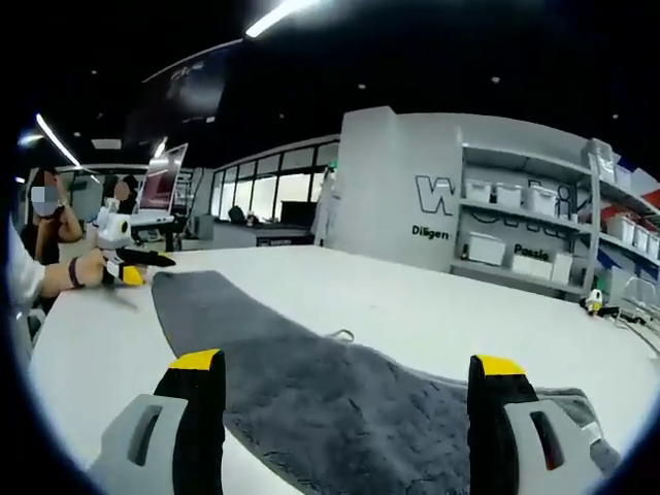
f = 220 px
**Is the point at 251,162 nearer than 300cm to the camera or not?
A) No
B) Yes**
A)

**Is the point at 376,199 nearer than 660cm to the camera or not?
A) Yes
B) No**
A)

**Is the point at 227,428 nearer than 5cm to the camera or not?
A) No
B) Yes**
A)

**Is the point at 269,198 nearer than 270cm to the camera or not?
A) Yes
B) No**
B)

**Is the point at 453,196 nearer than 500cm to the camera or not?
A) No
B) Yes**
B)

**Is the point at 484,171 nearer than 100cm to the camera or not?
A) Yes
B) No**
B)

